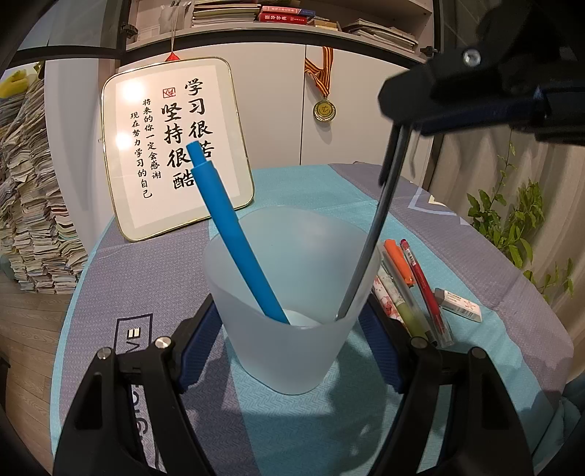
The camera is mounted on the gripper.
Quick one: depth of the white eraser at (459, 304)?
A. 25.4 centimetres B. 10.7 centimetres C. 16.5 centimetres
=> C.
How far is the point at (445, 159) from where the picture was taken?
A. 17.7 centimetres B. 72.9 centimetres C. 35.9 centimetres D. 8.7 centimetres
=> B.
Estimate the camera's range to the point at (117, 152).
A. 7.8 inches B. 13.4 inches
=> A.
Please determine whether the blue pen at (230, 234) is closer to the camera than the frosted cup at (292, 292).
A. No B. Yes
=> B.
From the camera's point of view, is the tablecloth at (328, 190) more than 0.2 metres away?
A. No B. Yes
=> B.
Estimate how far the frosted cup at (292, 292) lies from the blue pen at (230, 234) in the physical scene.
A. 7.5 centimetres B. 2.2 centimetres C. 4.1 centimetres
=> A.
